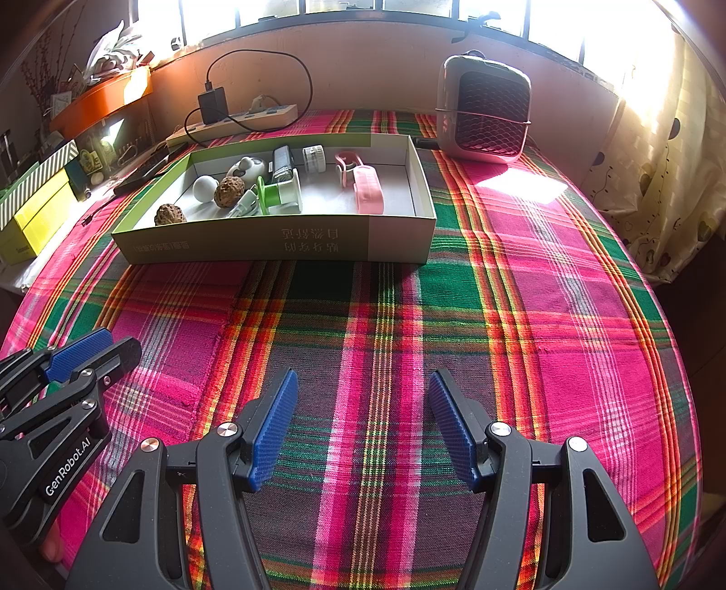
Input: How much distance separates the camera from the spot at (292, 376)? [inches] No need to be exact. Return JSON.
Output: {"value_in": 4}
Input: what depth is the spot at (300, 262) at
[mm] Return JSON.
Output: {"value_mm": 171}
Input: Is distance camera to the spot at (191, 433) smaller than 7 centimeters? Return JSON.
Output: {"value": false}
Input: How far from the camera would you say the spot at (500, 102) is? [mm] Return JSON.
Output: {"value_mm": 217}
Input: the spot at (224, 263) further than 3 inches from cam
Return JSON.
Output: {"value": true}
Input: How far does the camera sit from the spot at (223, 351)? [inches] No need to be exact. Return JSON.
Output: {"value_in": 5}
